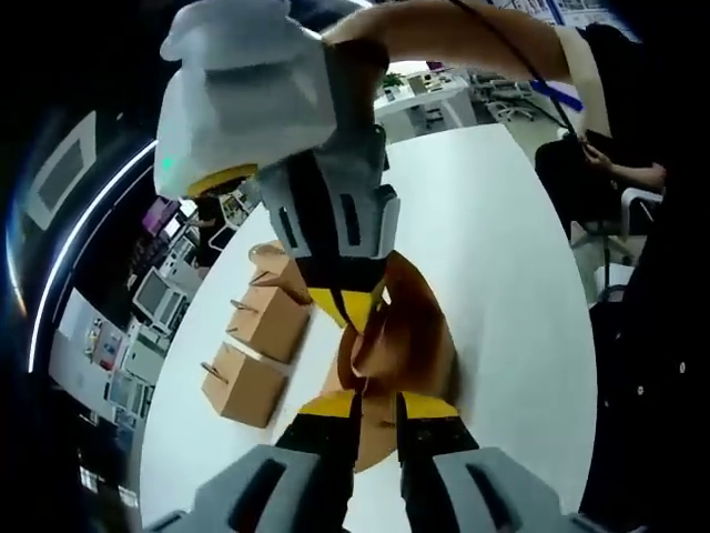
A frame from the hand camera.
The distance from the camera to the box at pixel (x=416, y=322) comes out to 6.5 inches.
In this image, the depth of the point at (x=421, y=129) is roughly 101.5 inches.
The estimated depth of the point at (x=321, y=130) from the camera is 2.5 inches.
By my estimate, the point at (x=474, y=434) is 7.2 inches from the camera.
